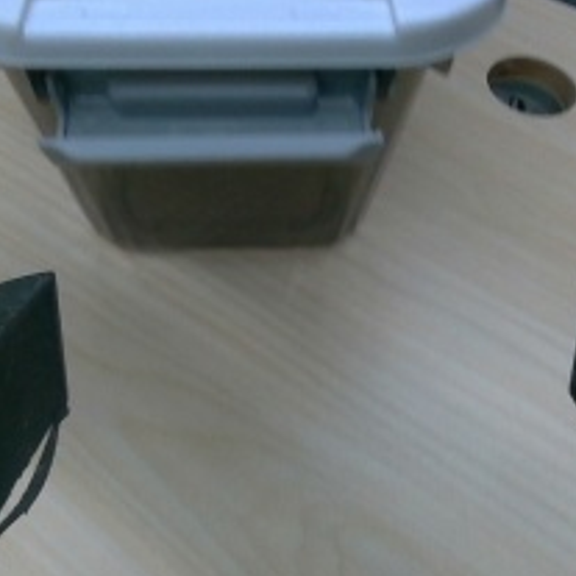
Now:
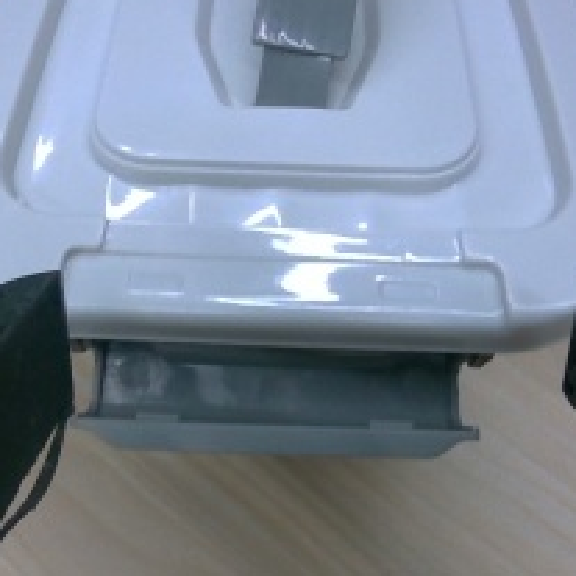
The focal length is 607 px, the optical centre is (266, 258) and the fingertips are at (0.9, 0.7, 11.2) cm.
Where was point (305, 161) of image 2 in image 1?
out of view
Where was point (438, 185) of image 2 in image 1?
out of view
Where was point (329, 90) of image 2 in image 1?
out of view
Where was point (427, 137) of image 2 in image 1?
out of view
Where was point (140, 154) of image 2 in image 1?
out of view
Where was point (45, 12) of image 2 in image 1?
out of view
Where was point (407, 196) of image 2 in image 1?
out of view
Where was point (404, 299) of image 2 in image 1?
[312, 18]
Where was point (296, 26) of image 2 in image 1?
out of view
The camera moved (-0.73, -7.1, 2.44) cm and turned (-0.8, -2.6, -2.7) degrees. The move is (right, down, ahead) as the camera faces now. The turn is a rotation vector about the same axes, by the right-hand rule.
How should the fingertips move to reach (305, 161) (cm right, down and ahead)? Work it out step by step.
Same point in image 1: out of view, so can't triangulate
Depth ≈ 14.5 cm
Right of the camera = (x - centre x) × depth / focal length = (305 - 266) × 14.5 / 607 = 0.9 cm
Down from the camera = (y - centre y) × depth / focal length = (161 - 258) × 14.5 / 607 = -2.3 cm
From the fingertips = (right, down, depth) - fingertips = (0.9, -2.3, 14.5) - (0.9, 0.7, 11.2) = (0.0, -3.0, 3.3) cm
Would the fingertips close on that exact spot? no
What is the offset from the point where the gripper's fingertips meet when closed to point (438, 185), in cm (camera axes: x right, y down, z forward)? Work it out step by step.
Same point in image 1: out of view, so can't triangulate
Depth ≈ 14.4 cm
Right of the camera = (x - centre x) × depth / focal length = (438 - 266) × 14.4 / 607 = 4.1 cm
Down from the camera = (y - centre y) × depth / focal length = (185 - 258) × 14.4 / 607 = -1.7 cm
From the fingertips = (right, down, depth) - fingertips = (4.1, -1.7, 14.4) - (0.9, 0.7, 11.2) = (3.2, -2.4, 3.2) cm
Would the fingertips close on that exact spot? no
